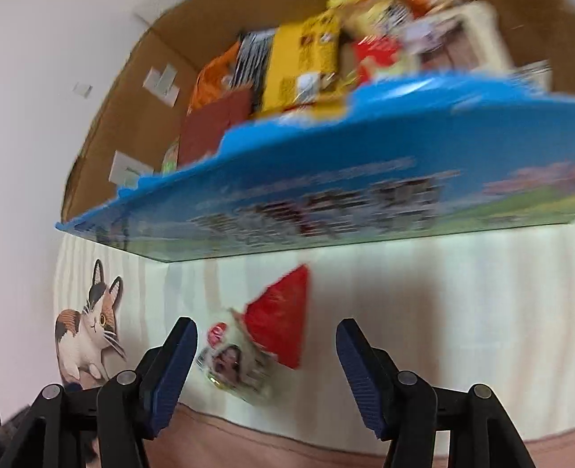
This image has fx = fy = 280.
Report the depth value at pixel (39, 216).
approx. 25.9 inches
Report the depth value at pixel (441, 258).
approx. 5.3 inches
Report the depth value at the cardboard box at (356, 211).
approx. 4.3 inches
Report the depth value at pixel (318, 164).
approx. 2.9 inches
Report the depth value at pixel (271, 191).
approx. 3.5 inches
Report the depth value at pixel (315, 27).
approx. 7.3 inches
